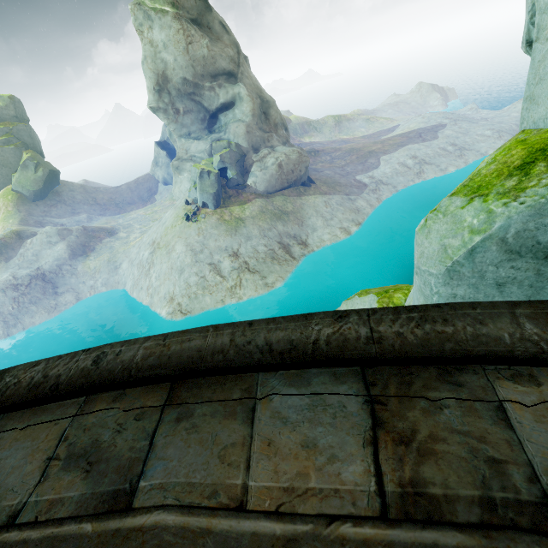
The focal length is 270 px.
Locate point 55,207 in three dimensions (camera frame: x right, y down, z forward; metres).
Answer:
(-39.95, -12.12, 50.03)

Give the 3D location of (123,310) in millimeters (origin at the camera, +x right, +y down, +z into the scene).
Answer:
(-17996, 4358, 32812)

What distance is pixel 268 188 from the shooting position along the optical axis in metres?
32.3

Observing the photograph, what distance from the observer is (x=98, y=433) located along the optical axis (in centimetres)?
123

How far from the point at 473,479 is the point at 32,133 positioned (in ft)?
234

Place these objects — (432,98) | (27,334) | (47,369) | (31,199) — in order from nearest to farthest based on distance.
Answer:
1. (47,369)
2. (27,334)
3. (31,199)
4. (432,98)

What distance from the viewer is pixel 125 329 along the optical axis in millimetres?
31062

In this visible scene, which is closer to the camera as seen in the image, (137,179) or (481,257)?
(481,257)

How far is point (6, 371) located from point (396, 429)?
6.92 feet

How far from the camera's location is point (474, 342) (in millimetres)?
1055

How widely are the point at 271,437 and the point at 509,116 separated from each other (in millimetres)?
68917

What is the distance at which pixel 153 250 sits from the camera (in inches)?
1234

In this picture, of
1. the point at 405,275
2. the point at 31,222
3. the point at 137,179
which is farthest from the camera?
the point at 137,179

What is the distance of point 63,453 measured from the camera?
1188 millimetres

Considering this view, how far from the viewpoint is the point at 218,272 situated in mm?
27703

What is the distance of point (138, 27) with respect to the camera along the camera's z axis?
32219mm

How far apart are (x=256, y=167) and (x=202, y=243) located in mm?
11578

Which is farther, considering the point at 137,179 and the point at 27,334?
the point at 137,179

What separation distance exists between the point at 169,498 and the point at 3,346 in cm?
4349

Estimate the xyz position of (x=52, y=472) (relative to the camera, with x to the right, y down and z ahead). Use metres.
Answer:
(-0.91, 0.82, 1.13)

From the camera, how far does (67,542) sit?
3.02 feet

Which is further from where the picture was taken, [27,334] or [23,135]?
[23,135]

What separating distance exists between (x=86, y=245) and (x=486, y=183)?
154 feet
